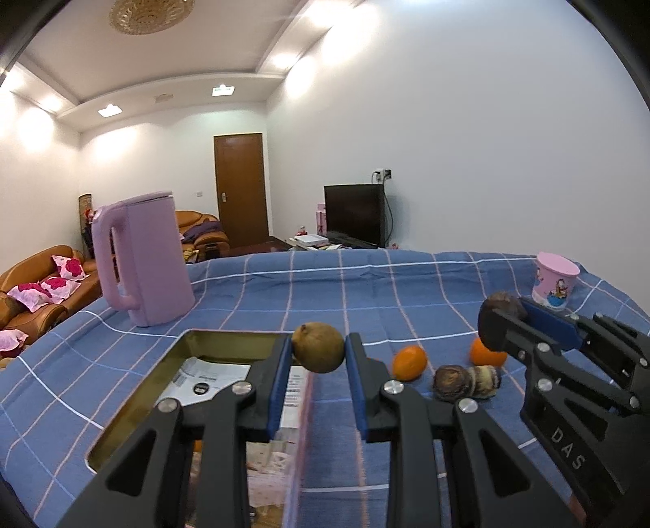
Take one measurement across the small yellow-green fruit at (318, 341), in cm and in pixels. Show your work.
True size ≈ 2.6 cm
Opposite edges: (318, 322), (318, 373)
Size in pixels = 373 - 322 = 51 px
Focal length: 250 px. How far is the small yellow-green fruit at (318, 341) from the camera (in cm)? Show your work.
Distance from the camera = focal length · true size / size in pixels = 250 · 2.6 / 51 = 12.7 cm
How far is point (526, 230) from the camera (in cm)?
82.8
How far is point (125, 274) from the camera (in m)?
0.31
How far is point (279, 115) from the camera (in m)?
3.22
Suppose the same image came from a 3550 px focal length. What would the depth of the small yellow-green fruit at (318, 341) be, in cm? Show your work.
Distance from the camera = focal length · true size / size in pixels = 3550 · 2.6 / 51 = 181.0 cm
